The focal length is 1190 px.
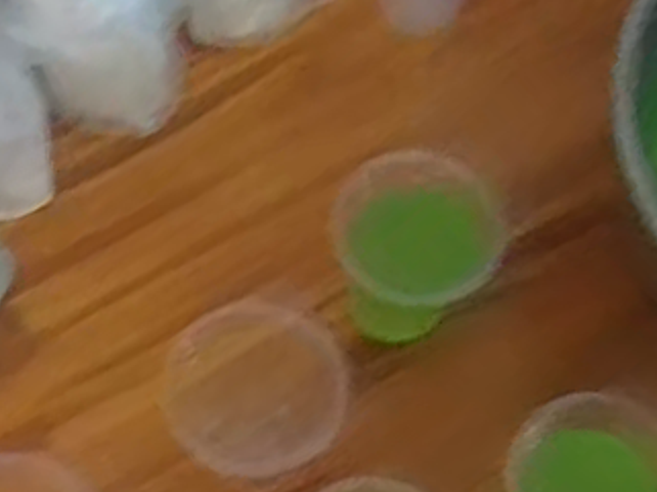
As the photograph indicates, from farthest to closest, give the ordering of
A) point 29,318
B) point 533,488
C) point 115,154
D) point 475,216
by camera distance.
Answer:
point 115,154
point 29,318
point 475,216
point 533,488

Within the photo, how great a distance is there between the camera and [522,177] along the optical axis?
845 mm

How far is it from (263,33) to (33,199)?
18.1 cm

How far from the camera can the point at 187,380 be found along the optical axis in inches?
21.53

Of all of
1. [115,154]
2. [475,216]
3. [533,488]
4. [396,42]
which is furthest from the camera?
[396,42]

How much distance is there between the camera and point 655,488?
1.822 ft

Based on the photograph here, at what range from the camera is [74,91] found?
701 mm

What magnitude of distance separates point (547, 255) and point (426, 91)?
0.20 meters

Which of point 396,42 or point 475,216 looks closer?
point 475,216

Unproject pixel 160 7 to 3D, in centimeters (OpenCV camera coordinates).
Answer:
(-9.5, -13.4, 67.0)

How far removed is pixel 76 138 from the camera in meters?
0.73

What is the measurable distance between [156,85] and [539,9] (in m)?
0.28

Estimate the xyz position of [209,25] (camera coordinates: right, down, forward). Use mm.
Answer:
(-73, -135, 733)

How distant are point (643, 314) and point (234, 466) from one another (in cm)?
25.9

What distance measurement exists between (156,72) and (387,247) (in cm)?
18.4

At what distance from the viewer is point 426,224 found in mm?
600

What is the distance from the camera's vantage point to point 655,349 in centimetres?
67.5

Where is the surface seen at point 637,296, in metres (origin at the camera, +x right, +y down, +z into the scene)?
(0.172, 0.028, 0.673)

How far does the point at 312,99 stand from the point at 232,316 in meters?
0.30

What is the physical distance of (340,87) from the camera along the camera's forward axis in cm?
82.8

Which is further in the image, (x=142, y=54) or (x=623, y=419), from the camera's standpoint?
(x=142, y=54)

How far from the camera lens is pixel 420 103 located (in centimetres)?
83.6

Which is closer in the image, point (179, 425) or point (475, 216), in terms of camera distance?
point (179, 425)
